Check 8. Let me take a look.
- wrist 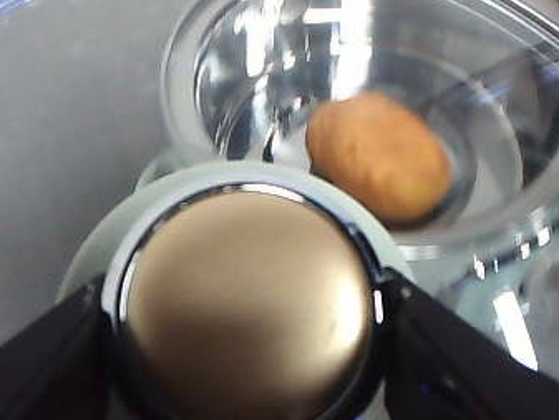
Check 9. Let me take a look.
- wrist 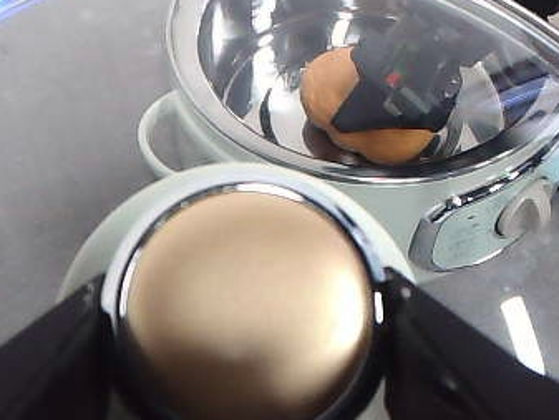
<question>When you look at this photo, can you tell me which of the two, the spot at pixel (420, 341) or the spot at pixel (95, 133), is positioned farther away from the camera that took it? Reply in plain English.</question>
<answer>Ranking the spot at pixel (420, 341) and the spot at pixel (95, 133) by depth, the farther comes out as the spot at pixel (95, 133).</answer>
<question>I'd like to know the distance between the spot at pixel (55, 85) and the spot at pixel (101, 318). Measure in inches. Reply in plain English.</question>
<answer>The real-world distance between the spot at pixel (55, 85) and the spot at pixel (101, 318) is approximately 19.1 in.</answer>
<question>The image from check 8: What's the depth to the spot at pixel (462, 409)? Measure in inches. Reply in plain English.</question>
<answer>Measured from the camera, the spot at pixel (462, 409) is 3.6 in away.</answer>
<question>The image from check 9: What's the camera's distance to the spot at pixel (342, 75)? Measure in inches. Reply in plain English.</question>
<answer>Along the camera's viewing axis, the spot at pixel (342, 75) is 15.9 in out.</answer>
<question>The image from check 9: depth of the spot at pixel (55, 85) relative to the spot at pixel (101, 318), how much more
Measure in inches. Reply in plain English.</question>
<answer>How much farther the spot at pixel (55, 85) is than the spot at pixel (101, 318) from the camera: 17.7 in.</answer>
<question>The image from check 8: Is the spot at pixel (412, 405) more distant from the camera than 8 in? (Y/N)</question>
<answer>N.</answer>
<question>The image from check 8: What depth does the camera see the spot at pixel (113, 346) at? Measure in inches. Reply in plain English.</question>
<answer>Looking through the camera, the spot at pixel (113, 346) is about 4.5 in away.</answer>
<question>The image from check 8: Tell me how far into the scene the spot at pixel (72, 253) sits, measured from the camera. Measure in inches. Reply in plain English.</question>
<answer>The spot at pixel (72, 253) sits 20.3 in from the camera.</answer>
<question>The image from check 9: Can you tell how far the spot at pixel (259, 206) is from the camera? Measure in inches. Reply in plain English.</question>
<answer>Relative to the camera, the spot at pixel (259, 206) sits at a depth of 4.5 in.</answer>
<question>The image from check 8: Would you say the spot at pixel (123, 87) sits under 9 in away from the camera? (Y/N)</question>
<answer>N.</answer>
